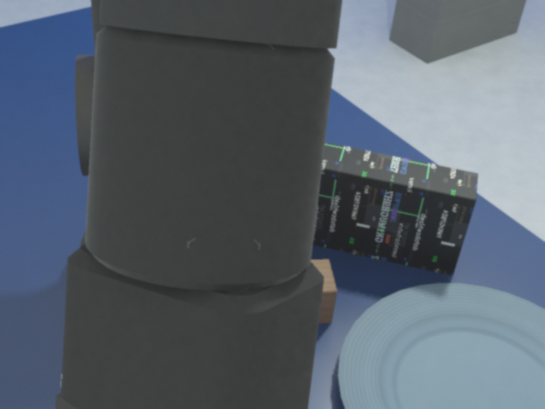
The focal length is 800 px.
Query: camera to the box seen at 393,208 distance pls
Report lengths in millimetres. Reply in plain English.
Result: About 719 millimeters from the camera.
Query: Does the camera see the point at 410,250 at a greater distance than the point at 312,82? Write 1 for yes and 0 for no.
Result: 1
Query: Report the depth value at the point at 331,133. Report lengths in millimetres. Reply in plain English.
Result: Roughly 922 millimeters from the viewpoint.
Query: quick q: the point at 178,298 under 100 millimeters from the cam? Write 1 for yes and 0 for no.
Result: 0
